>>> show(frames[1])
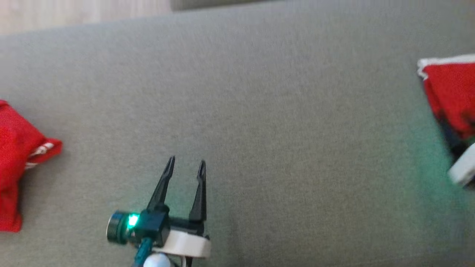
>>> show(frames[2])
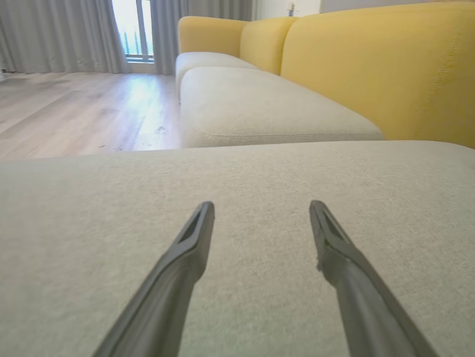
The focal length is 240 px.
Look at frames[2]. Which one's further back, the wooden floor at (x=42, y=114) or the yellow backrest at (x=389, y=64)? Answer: the wooden floor
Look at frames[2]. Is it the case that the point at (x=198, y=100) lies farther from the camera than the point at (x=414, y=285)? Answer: yes
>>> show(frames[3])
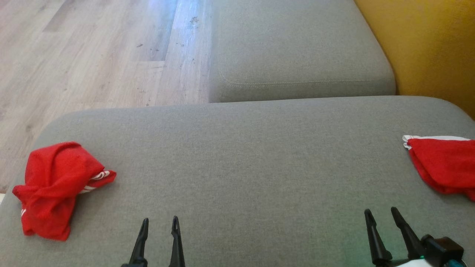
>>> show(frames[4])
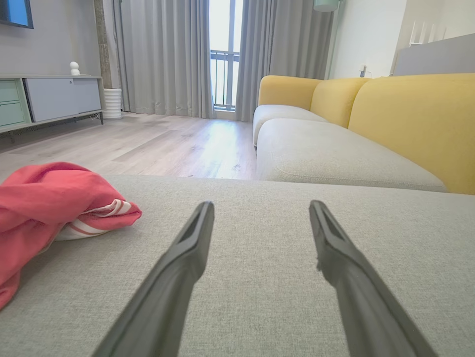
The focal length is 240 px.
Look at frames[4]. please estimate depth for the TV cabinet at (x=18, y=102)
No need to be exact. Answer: about 182 cm
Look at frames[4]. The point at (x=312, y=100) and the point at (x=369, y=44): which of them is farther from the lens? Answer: the point at (x=312, y=100)
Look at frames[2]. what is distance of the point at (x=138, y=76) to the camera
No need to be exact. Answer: about 309 cm
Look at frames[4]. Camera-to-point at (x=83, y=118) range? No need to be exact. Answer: about 304 cm
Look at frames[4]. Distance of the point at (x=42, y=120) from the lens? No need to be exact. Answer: about 202 cm
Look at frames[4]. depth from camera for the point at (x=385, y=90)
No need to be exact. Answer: about 121 cm
